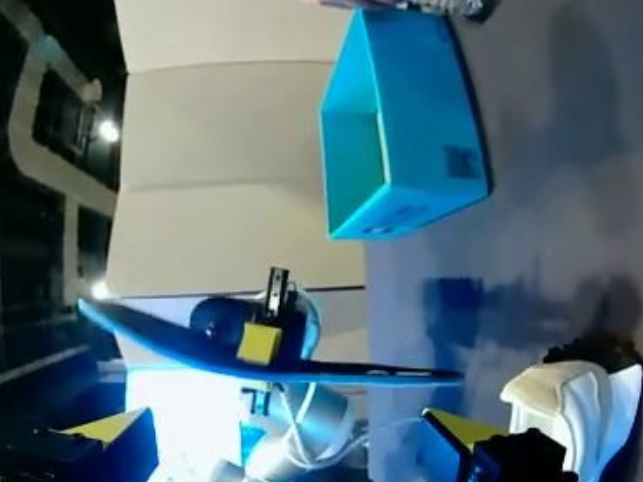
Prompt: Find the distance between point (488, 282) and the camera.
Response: 1.5 ft

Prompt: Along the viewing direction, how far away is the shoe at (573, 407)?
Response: 0.6 ft

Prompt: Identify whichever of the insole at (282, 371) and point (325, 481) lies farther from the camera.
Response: Point (325, 481)

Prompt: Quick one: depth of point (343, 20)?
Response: 6.4 ft

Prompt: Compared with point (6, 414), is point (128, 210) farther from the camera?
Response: No

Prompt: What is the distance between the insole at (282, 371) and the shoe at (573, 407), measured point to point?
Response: 0.7 ft

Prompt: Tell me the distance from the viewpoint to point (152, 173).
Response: 6.6 ft

